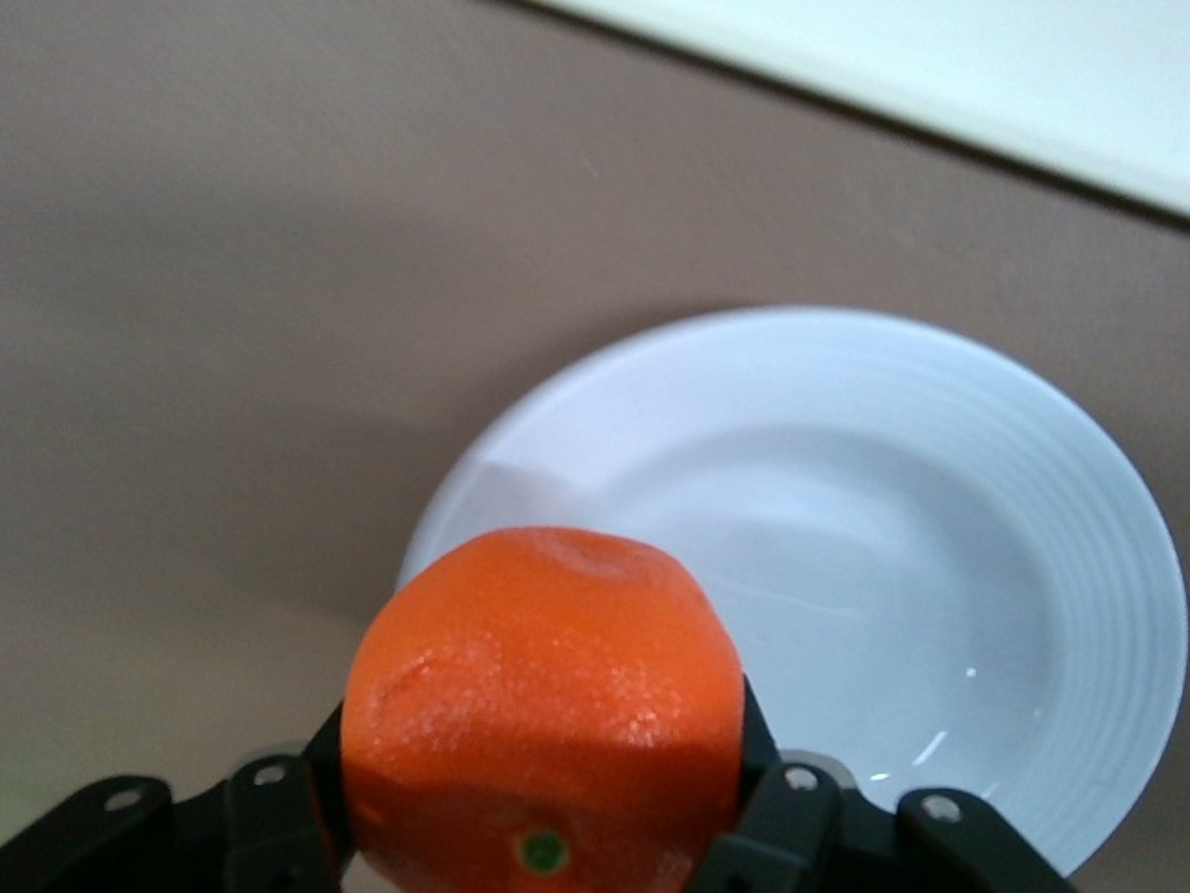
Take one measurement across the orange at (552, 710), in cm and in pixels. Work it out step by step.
Real size ≈ 6.5 cm
Opposite edges: (344, 710), (742, 710)
Apparent size = 742 - 344 = 398 px
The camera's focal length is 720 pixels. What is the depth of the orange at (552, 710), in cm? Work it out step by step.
Distance from the camera = focal length · real size / apparent size = 720 · 6.5 / 398 = 11.8 cm
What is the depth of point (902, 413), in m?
0.189
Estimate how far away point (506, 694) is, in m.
0.107
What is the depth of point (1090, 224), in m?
0.191
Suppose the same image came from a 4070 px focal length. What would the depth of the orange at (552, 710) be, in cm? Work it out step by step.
Distance from the camera = focal length · real size / apparent size = 4070 · 6.5 / 398 = 66.5 cm
